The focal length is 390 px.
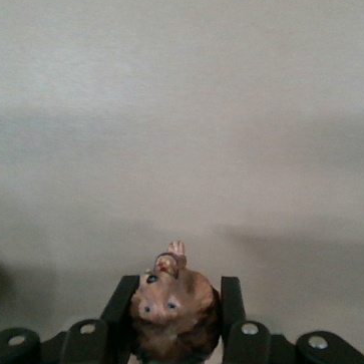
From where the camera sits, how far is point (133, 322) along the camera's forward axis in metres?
0.132

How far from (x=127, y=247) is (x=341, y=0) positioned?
19.0 cm

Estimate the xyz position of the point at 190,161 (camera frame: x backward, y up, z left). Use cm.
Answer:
(-23.2, 1.2, -0.5)

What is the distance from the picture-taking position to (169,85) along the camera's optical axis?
8.88 inches

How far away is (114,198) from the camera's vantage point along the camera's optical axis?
9.63 inches

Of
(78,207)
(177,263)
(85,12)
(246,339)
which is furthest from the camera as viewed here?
(78,207)

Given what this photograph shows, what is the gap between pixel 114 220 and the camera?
247mm

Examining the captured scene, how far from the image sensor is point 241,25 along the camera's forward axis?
21.2 cm

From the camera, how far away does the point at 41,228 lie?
0.846 ft

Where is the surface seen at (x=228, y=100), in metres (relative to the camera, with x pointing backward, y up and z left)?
(-0.221, 0.047, -0.027)

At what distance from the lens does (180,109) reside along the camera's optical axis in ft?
0.746

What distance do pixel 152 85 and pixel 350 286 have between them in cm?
16.7

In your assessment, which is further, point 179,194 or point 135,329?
point 179,194

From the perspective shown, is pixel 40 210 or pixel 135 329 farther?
pixel 40 210

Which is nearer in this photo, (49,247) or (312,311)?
(312,311)

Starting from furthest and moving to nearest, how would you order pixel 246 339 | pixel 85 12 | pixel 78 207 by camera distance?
pixel 78 207 → pixel 85 12 → pixel 246 339

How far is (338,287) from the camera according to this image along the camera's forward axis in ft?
0.752

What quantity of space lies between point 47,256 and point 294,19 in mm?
210

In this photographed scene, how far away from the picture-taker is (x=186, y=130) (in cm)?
22.9

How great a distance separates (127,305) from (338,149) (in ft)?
0.477

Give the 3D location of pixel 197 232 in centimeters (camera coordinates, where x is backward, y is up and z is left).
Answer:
(-23.9, -3.0, -0.9)

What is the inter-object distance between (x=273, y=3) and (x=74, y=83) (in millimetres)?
124
